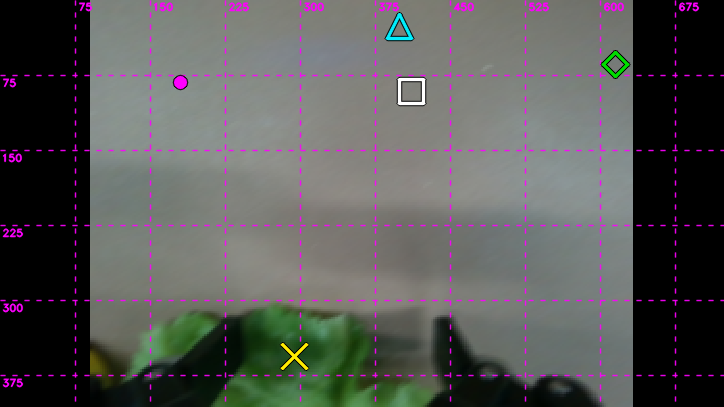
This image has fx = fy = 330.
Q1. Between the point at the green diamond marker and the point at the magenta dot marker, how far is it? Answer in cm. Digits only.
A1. 19.2

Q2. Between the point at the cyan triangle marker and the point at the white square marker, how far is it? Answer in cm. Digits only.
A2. 2.8

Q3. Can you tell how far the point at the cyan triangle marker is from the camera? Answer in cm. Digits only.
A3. 14.1

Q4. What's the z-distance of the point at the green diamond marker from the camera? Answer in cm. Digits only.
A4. 14.7

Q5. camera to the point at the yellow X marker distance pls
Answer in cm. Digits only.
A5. 13.7

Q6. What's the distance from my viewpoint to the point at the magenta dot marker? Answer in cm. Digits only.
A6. 13.8

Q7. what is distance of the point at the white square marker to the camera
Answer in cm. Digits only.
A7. 14.3

